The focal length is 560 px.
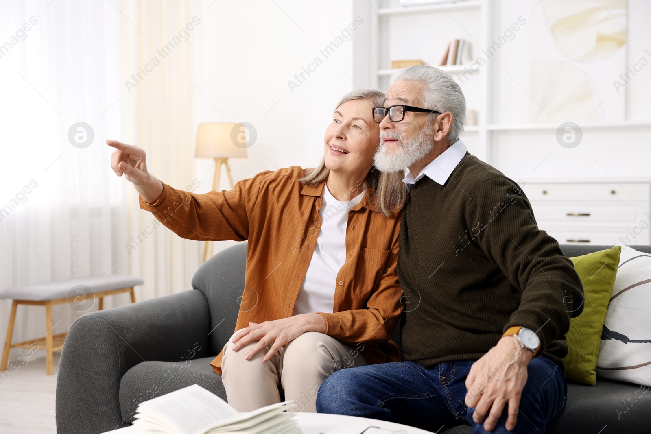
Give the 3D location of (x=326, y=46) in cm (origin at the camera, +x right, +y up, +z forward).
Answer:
(0, 138, 452)

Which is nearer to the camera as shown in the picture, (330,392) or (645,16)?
(330,392)

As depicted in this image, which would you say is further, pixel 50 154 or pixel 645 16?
pixel 645 16

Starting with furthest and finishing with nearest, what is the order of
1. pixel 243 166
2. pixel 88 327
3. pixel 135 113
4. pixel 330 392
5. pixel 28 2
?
pixel 243 166, pixel 135 113, pixel 28 2, pixel 88 327, pixel 330 392

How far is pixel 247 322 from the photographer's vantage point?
1.64 meters

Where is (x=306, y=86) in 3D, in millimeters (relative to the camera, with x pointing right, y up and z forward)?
(-156, 1072, 4605)

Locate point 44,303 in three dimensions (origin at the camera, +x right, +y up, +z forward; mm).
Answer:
(-1544, -477, 3080)

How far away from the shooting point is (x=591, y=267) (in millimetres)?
1646

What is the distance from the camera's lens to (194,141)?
189 inches

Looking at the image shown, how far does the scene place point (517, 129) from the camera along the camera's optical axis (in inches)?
179

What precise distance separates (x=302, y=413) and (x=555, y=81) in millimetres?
3988

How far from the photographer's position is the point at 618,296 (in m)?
1.64

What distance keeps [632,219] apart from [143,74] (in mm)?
3643

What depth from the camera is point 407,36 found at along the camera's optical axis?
15.8ft

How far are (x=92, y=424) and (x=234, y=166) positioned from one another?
3432mm

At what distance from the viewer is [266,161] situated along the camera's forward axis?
188 inches

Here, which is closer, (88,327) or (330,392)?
(330,392)

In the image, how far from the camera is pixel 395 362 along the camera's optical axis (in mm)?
1492

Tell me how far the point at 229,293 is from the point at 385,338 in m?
0.68

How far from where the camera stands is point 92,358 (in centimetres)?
162

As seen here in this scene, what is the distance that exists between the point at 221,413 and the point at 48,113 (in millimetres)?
3072

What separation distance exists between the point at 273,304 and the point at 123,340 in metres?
0.45

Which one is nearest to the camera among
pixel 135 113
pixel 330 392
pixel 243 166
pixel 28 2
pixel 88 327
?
pixel 330 392
